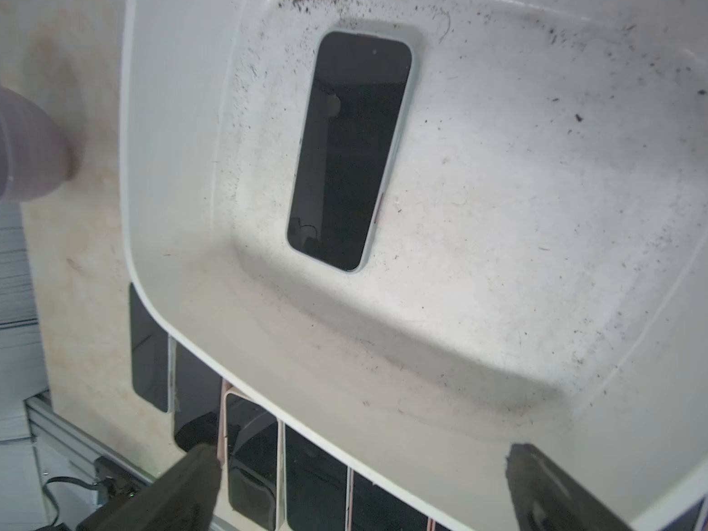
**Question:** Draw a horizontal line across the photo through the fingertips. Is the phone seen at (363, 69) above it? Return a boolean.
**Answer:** true

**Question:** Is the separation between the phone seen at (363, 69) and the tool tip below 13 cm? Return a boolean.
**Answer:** false

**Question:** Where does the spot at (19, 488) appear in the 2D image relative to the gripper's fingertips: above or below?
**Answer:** below

